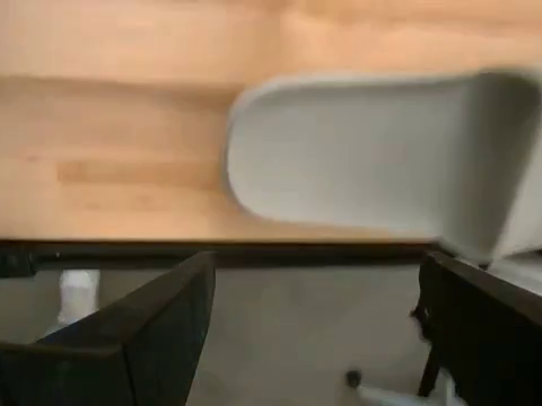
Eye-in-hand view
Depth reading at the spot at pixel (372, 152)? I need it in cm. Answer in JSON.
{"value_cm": 22.1}
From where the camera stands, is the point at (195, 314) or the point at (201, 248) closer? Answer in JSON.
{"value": "point at (195, 314)"}
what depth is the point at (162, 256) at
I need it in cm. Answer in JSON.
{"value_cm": 24.1}
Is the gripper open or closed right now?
Open
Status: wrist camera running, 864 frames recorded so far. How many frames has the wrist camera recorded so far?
The wrist camera has recorded 864 frames so far.
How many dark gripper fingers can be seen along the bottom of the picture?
Two
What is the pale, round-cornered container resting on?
A wooden surface
